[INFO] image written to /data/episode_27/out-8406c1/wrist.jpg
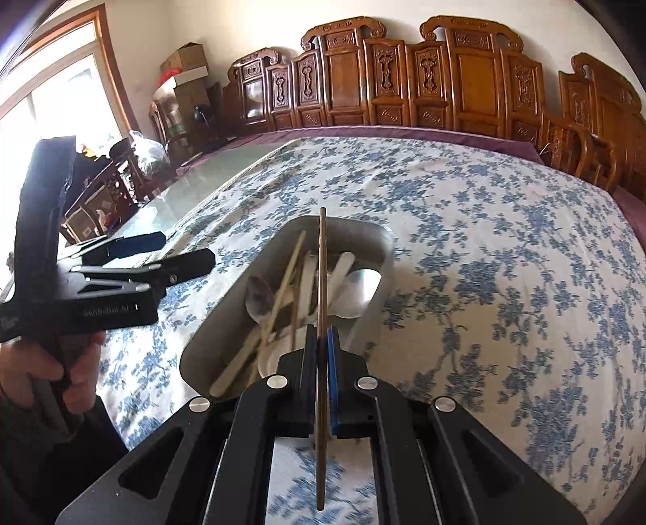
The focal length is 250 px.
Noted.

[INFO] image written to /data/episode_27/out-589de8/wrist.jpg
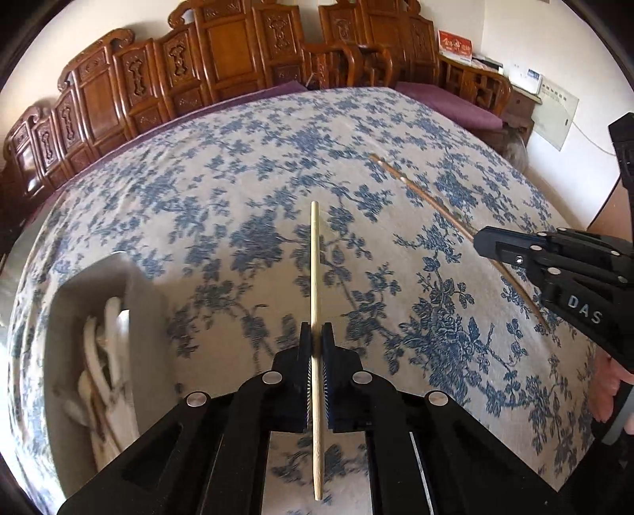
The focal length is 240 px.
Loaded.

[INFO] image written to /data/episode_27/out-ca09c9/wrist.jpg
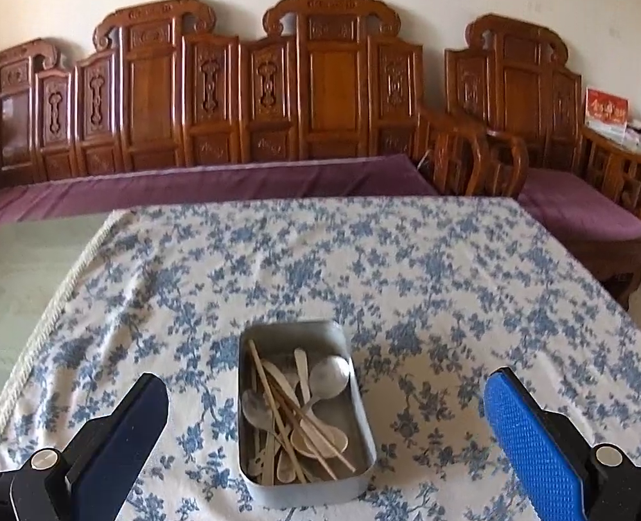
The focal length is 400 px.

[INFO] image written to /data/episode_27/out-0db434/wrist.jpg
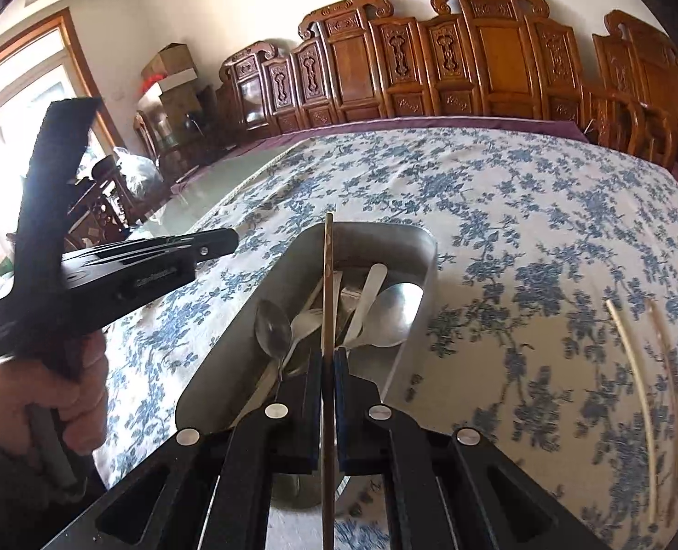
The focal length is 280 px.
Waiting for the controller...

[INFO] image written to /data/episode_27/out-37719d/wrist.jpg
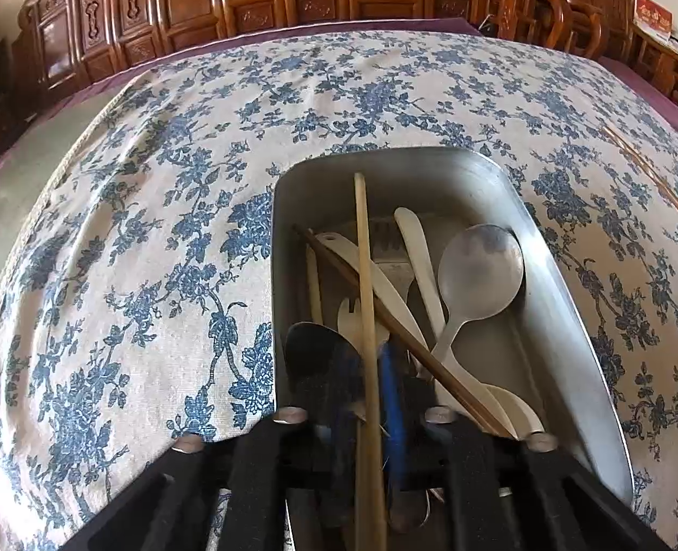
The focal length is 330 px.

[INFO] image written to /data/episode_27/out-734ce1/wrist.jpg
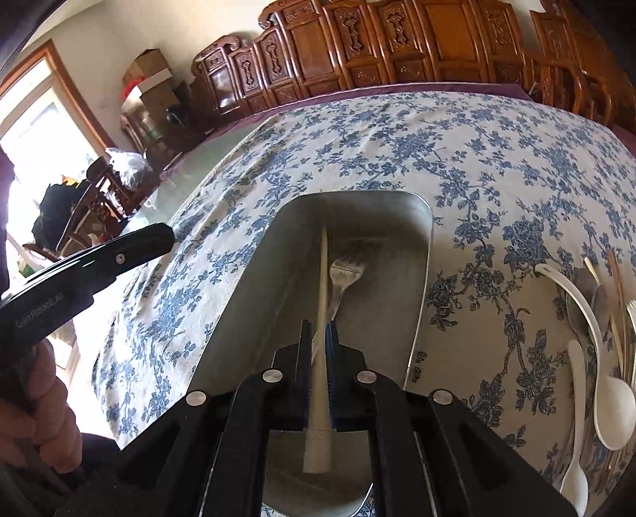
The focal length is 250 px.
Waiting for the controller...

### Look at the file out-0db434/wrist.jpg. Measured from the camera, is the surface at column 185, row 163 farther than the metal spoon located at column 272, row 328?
Yes

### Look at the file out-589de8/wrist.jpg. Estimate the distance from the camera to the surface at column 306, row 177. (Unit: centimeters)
Roughly 26.1 centimetres

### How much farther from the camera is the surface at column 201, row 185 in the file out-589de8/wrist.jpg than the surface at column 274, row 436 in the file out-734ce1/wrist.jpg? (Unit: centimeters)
12.4 centimetres

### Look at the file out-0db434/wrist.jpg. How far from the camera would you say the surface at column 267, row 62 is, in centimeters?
Roughly 127.1 centimetres

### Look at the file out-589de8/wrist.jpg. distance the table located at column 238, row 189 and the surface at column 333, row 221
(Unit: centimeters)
Roughly 11.9 centimetres

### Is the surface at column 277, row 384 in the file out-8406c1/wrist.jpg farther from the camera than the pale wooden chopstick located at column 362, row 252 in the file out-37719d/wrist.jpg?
No

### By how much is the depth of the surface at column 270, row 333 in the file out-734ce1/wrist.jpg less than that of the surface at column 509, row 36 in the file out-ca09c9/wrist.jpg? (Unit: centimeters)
112.8 centimetres

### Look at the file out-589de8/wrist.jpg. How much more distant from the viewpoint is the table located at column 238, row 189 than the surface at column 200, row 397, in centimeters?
Roughly 19.5 centimetres

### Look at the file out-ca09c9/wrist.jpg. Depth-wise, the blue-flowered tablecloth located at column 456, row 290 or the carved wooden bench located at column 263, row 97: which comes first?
The blue-flowered tablecloth

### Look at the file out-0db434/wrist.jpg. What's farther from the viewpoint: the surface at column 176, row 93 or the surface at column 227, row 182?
The surface at column 176, row 93

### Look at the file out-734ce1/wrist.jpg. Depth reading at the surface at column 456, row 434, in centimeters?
Roughly 4.7 centimetres

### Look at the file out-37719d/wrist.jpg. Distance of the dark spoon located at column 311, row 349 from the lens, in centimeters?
Roughly 12.6 centimetres

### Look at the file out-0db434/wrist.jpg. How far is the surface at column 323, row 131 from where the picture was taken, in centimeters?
Roughly 126.2 centimetres

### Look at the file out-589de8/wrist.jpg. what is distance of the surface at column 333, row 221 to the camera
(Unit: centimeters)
Roughly 21.9 centimetres

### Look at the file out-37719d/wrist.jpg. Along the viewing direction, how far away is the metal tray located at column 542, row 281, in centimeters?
Roughly 13.3 centimetres

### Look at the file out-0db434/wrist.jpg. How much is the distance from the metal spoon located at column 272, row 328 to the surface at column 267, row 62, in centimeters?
Roughly 170.7 centimetres

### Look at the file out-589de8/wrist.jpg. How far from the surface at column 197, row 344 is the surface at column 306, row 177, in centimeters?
Roughly 20.4 centimetres

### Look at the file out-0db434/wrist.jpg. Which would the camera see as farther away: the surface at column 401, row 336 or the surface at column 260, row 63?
The surface at column 260, row 63

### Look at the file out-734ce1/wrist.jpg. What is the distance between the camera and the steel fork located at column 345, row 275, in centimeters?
Roughly 18.2 centimetres

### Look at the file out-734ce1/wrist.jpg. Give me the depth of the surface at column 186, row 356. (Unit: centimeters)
Roughly 21.2 centimetres

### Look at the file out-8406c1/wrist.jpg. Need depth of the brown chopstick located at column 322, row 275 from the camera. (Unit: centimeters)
Roughly 15.6 centimetres

